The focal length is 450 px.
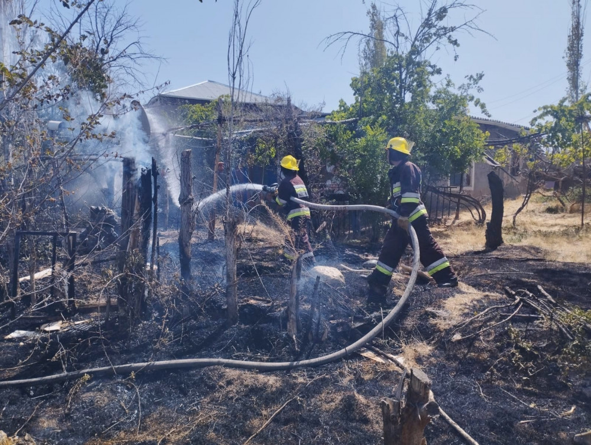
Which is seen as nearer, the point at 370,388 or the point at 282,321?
the point at 370,388

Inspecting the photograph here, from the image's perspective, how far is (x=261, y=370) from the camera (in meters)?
4.14

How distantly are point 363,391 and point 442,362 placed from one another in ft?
3.06

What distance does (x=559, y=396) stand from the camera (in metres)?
3.55

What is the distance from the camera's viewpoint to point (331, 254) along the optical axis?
25.5 ft

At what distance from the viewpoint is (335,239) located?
9297 millimetres

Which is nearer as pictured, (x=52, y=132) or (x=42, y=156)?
(x=42, y=156)

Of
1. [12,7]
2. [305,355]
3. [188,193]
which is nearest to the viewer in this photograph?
[305,355]

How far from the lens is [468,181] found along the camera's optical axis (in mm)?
17750

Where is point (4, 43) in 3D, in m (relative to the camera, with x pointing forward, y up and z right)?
(6.71, 2.70, -4.39)

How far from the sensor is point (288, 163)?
23.2 feet

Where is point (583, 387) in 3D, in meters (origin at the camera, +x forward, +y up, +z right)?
(3.61, -1.34, 2.34)

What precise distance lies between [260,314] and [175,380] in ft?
4.13

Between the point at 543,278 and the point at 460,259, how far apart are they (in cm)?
162

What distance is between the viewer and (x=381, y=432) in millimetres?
3260

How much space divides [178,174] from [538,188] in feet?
34.1

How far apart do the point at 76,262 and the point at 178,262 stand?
1.46 metres

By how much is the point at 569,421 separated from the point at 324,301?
2.63 meters

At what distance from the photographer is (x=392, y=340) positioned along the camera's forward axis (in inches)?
183

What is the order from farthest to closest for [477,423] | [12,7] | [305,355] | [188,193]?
[12,7] > [188,193] > [305,355] > [477,423]

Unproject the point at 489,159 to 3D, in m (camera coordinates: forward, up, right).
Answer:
(11.79, 1.68, 5.14)

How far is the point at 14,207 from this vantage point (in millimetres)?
4508

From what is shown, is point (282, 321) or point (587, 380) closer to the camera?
point (587, 380)
